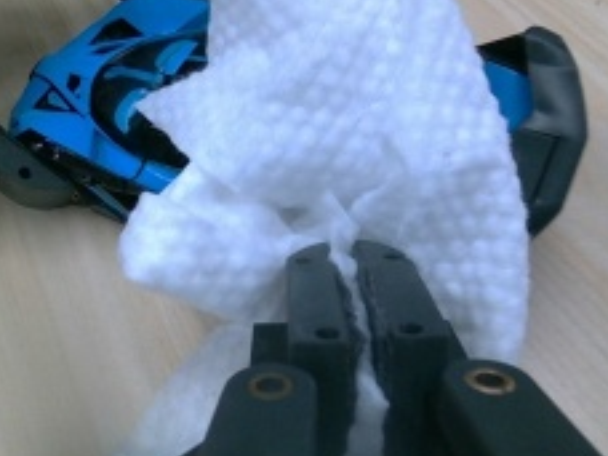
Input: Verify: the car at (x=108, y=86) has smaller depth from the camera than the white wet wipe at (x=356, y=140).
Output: nope
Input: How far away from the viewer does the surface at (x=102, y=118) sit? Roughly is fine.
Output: 15 centimetres
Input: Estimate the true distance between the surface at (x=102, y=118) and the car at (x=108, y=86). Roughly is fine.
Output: 1 centimetre
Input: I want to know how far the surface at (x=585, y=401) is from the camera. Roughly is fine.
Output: 12 centimetres
